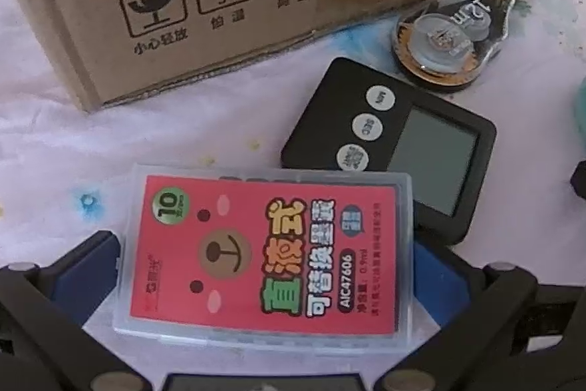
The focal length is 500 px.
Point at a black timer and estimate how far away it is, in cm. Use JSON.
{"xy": [362, 120], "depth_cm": 17.1}
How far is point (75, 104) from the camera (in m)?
0.174
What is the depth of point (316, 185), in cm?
14.3
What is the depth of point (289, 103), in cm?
18.5
